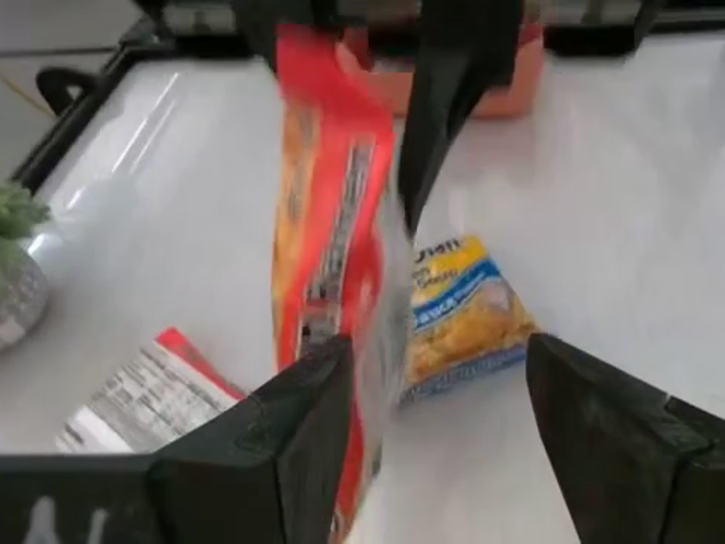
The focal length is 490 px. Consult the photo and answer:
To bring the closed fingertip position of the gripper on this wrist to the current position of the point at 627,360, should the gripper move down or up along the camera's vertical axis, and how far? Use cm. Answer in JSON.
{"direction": "down", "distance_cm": 3.5}

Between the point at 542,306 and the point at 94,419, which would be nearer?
the point at 94,419

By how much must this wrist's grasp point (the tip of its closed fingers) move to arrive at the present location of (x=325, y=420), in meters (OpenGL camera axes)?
(-0.024, -0.005, 0.027)

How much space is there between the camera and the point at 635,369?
286mm

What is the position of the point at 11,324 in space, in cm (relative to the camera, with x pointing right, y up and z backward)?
(-24.1, -3.6, -35.2)

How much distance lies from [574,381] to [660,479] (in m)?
0.023

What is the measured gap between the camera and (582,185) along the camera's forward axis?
0.389m

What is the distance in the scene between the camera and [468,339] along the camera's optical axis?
0.275 m

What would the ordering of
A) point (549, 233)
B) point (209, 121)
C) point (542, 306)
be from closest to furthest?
point (542, 306) → point (549, 233) → point (209, 121)

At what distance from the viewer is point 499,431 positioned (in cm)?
27.8

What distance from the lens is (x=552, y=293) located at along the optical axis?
12.97 inches

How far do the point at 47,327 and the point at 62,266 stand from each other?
6.1 centimetres

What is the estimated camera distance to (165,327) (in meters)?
0.364

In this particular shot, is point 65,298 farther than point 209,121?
No

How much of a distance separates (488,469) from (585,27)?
8.67 inches

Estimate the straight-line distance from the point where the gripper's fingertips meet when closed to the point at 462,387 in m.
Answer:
0.201

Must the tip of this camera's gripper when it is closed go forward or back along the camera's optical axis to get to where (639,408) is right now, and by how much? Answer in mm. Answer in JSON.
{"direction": "back", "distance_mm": 42}

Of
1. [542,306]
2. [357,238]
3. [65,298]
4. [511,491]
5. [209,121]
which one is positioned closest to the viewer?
[357,238]

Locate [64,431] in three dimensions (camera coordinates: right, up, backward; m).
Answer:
(-0.170, -0.092, -0.290)

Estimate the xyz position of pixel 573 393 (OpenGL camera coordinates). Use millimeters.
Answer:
(36, -21, -80)

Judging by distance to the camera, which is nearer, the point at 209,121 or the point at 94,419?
the point at 94,419

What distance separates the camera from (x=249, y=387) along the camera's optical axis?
32.3 centimetres

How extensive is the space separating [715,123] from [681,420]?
0.468 meters

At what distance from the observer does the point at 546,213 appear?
14.82 inches

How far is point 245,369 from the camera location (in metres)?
0.332

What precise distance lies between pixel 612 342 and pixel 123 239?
0.391 meters

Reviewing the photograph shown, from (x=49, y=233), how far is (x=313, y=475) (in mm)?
465
